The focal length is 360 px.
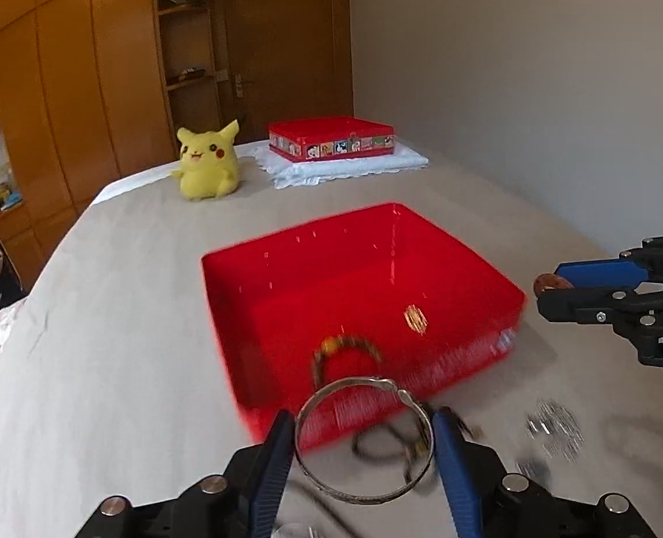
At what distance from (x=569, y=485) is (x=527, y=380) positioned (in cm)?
10.8

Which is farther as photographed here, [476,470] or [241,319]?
[241,319]

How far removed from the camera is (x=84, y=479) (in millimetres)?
218

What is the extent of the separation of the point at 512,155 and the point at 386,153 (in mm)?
745

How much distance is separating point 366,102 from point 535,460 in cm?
263.3

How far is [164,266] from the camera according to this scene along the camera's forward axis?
493 millimetres

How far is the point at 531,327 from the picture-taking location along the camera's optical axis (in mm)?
333

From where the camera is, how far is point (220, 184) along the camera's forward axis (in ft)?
2.260

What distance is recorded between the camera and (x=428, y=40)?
1.519 meters

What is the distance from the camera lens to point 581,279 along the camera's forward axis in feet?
0.561

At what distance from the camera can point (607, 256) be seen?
44.7cm

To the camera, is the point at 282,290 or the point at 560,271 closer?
the point at 560,271

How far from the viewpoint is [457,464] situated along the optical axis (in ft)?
0.248

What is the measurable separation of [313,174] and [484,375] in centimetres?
54.9

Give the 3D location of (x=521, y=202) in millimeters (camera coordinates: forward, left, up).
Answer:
(615, -363, 142)

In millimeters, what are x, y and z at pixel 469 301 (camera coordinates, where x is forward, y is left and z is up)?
(356, -146, -32)

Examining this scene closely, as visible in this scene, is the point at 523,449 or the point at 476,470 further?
the point at 523,449
